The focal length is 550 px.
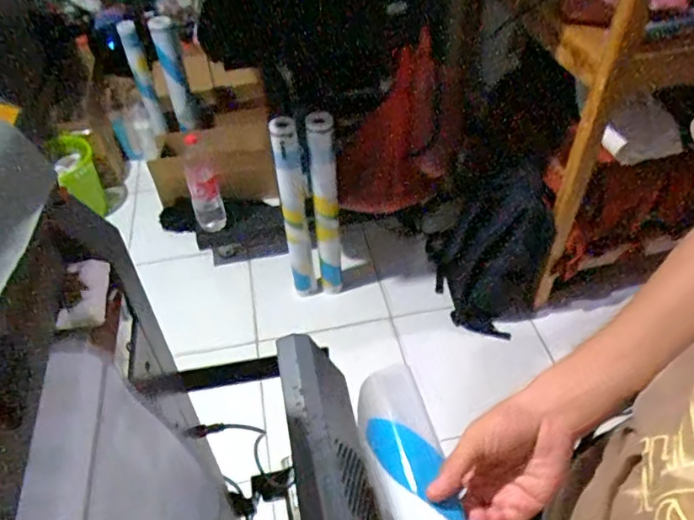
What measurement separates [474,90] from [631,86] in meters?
0.397

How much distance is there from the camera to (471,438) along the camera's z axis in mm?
456

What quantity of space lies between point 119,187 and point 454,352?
4.176ft

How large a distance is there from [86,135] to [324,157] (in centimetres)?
92.9

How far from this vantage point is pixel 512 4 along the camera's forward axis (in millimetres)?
1400

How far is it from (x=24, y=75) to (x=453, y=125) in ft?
4.248

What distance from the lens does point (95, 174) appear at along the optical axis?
1780mm

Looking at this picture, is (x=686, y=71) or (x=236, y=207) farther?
(x=236, y=207)

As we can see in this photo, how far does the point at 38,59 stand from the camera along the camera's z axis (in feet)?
5.435

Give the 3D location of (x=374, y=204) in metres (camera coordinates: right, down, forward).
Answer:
(0.077, -0.156, 1.545)

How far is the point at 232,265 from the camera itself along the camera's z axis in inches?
67.91

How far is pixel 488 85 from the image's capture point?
1467 millimetres

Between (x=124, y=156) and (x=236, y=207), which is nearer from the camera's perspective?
(x=236, y=207)

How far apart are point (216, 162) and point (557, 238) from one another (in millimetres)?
975

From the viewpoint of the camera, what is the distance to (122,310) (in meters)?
0.495

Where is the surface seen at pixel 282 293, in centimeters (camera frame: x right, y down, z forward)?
(-19.1, 9.9, 162.0)

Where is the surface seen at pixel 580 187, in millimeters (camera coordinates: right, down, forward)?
(557, -173, 1304)

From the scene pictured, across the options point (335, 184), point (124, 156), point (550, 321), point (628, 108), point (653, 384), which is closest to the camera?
point (653, 384)

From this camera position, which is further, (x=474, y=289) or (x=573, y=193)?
(x=474, y=289)

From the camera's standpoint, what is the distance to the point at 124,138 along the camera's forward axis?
6.235 feet

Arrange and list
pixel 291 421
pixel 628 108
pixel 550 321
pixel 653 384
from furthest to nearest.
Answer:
pixel 550 321 → pixel 628 108 → pixel 291 421 → pixel 653 384

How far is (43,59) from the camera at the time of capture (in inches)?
63.09

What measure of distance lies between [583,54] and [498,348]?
80.8 cm
